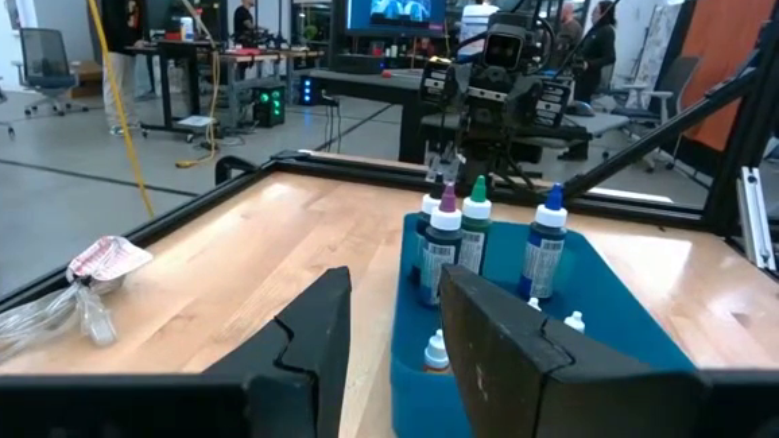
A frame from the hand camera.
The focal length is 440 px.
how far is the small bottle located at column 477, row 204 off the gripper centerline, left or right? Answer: Should be 11.5cm right.
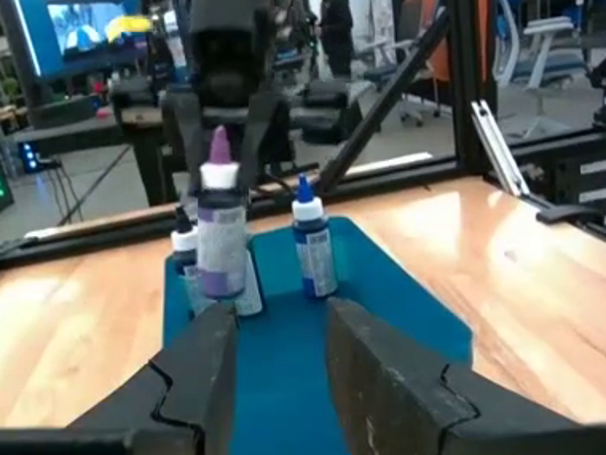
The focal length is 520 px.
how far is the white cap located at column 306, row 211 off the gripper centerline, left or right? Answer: Should be 6.3cm right.
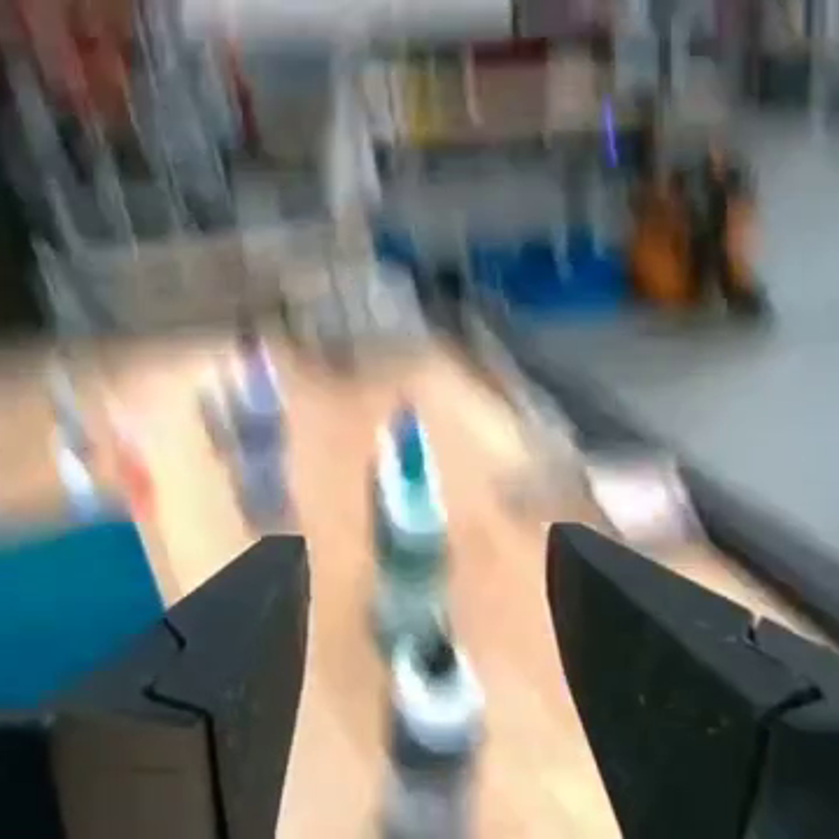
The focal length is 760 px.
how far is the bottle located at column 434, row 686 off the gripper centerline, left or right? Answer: Should be 1.6cm right.
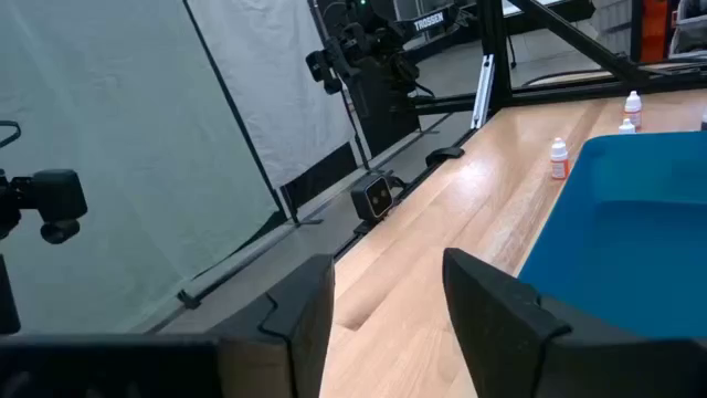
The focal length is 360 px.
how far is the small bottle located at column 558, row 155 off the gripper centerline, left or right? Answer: Should be 23.2cm right.
